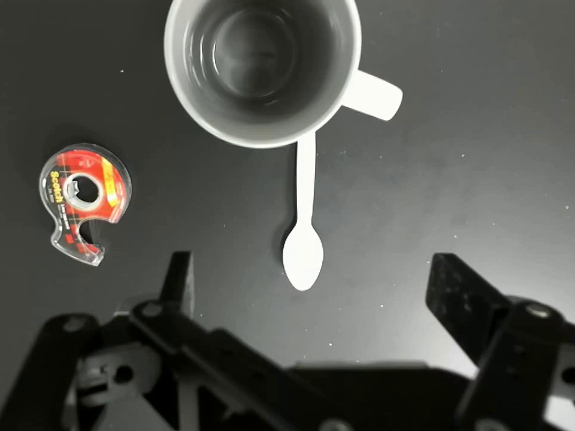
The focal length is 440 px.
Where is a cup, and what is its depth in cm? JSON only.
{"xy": [265, 73], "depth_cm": 30.4}
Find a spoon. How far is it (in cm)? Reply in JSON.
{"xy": [302, 249], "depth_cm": 35.2}
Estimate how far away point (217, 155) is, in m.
0.333
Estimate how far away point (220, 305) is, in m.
0.376
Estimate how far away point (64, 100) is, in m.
0.321
